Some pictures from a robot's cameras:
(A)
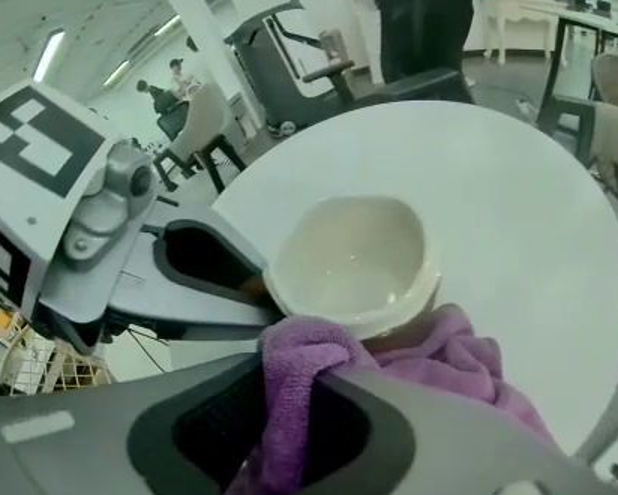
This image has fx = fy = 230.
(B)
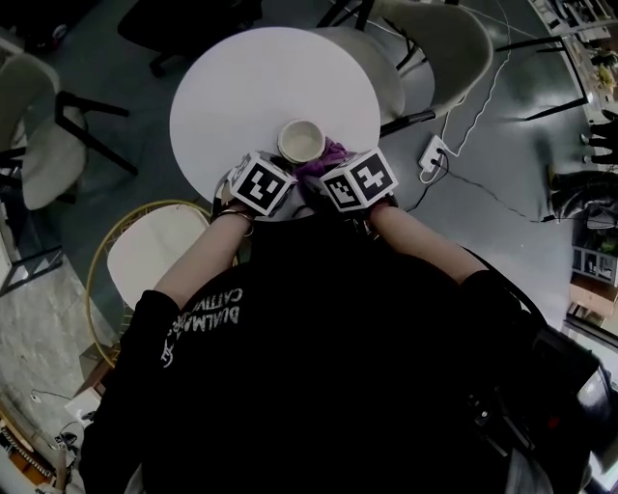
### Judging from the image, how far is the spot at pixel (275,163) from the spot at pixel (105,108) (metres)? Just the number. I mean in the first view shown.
4.973

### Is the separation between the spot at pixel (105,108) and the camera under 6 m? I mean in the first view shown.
Yes

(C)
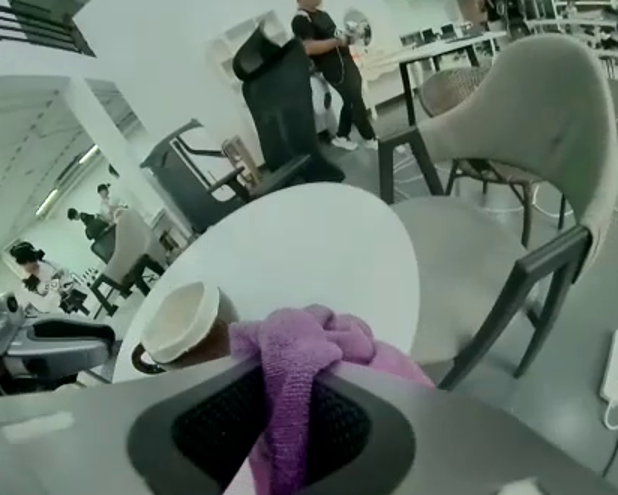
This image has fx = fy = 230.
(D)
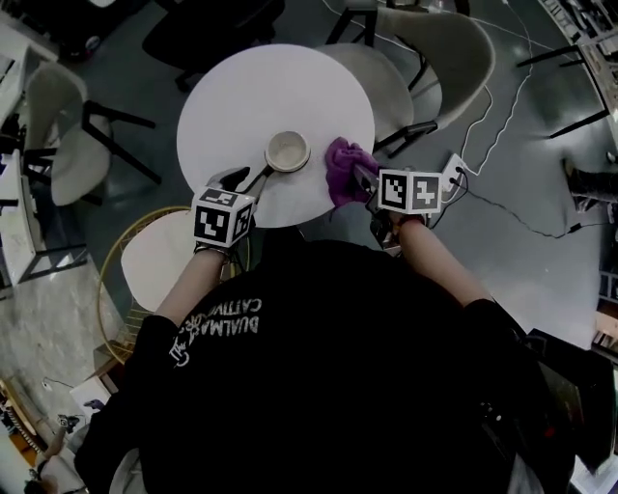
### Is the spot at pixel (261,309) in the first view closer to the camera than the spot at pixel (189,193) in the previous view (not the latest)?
Yes

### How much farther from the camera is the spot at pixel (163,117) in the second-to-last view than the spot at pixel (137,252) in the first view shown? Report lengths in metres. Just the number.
2.356

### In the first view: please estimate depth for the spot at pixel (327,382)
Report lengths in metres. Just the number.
0.079

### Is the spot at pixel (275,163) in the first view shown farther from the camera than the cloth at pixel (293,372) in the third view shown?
Yes

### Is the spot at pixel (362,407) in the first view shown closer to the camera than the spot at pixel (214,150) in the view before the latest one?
Yes

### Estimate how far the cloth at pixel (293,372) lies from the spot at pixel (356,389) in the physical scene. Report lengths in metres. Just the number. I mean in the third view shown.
0.027

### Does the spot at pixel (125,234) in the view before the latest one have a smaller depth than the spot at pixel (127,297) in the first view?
No

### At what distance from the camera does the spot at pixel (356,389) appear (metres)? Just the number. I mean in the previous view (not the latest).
0.074

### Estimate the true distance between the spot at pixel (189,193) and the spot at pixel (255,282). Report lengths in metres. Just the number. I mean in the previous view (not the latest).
2.188

